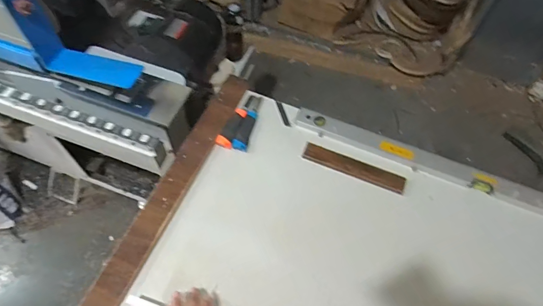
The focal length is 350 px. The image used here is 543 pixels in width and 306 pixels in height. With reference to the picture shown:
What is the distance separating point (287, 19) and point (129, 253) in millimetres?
1822

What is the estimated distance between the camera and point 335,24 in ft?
6.85

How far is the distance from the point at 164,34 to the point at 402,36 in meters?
1.46

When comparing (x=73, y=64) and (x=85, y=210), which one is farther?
(x=85, y=210)

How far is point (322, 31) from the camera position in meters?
2.11

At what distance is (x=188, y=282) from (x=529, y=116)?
2.10 meters

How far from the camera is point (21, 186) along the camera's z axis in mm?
1637

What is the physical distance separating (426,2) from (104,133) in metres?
1.78

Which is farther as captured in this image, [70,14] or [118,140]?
[70,14]

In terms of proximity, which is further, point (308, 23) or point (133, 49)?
point (308, 23)

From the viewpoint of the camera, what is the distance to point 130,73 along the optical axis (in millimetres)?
884

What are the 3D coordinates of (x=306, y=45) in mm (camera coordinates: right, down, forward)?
(214, -672, 2234)

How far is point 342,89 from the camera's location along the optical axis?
2.11 m

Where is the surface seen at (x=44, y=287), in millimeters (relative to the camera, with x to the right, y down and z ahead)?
(-1015, 597, 1511)

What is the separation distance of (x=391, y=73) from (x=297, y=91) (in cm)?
57.3

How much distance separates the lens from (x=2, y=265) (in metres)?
1.50

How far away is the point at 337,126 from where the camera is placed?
3.163 ft

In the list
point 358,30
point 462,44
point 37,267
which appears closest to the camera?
point 37,267

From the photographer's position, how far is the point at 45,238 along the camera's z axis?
1577mm

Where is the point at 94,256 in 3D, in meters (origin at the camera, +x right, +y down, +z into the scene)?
(-0.780, 0.455, 1.506)

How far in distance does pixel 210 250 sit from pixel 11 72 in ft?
2.50

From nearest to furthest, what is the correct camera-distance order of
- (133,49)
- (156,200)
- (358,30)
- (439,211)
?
(156,200)
(439,211)
(133,49)
(358,30)

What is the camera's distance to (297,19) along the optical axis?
2.17 m
